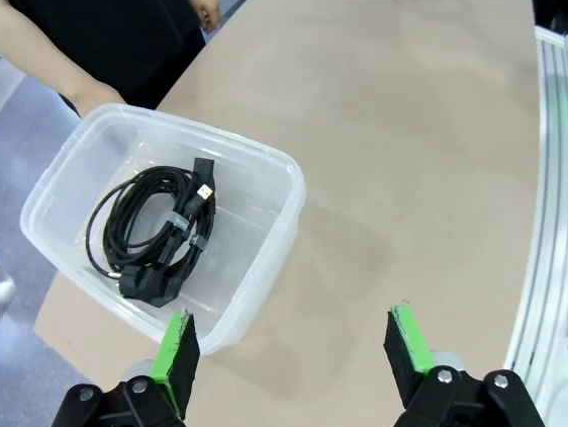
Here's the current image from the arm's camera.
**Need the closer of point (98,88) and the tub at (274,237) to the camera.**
the tub at (274,237)

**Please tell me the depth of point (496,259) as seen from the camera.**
38.2 cm

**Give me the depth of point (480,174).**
43.3 cm

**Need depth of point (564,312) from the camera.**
45.8 cm

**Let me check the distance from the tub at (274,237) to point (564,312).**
50.3 cm

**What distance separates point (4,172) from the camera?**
199.7 cm

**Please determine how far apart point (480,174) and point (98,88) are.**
61.1 cm

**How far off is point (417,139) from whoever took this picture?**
47.2 cm

